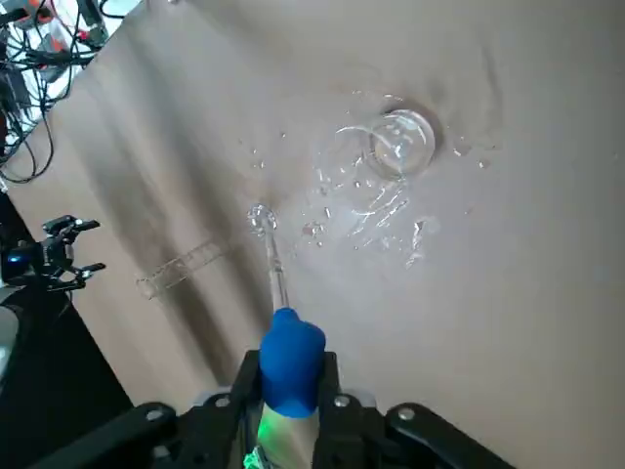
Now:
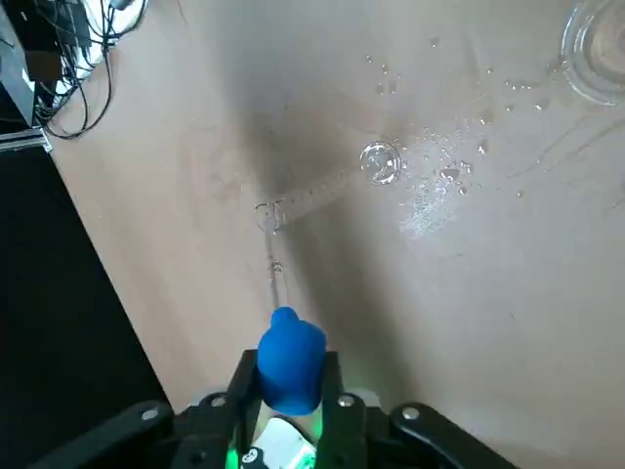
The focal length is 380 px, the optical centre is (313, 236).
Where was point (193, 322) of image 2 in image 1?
[146, 343]
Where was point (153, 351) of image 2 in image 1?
[117, 368]
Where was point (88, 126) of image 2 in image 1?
[37, 173]
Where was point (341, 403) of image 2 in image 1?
on the gripper
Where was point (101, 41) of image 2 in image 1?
[38, 104]
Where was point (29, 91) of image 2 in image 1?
out of view
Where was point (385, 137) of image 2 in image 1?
[262, 201]
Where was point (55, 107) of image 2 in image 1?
[6, 155]
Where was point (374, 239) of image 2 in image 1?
[268, 278]
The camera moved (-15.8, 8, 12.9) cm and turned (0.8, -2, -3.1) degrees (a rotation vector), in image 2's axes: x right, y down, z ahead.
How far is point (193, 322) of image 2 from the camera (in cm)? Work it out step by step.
Same point in image 1: (146, 343)
Lens distortion: small
Without the rotation = (146, 343) rotated by (-0.8, 2, 3.1) degrees = (155, 338)
Shift in x = 155 - 193 = -38 px
Pixels from centre = 155 - 313 = -158 px
Depth = (focal length × move right - pixels from centre × move ahead) / shift = (380 × (-15.8) - (-158) × 12.9) / (-38) = (-6004 - (-2038.2)) / (-38) = -3965.8 / (-38) = 104.4 cm
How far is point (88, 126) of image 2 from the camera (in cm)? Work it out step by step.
Same point in image 1: (37, 173)
Lens distortion: small
Without the rotation = (37, 173) rotated by (-0.8, 2, 3.1) degrees = (61, 166)
Shift in y = 166 - 126 = 40 px
Pixels from centre = 166 - 236 = -70 px
Depth = (focal length × move down - pixels from centre × move ahead) / shift = (380 × 8 - (-70) × 12.9) / 40 = (3040 - (-903)) / 40 = 3943 / 40 = 98.6 cm
